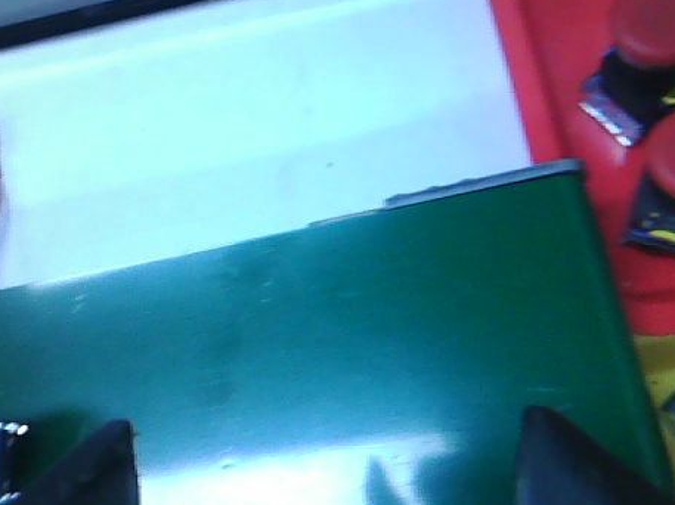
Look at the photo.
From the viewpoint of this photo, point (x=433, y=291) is 28 cm away.
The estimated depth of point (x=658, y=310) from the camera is 30 cm.
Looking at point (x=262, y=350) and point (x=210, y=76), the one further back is point (x=210, y=76).
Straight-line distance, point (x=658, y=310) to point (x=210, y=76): 26 cm.
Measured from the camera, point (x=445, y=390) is 27 cm away.
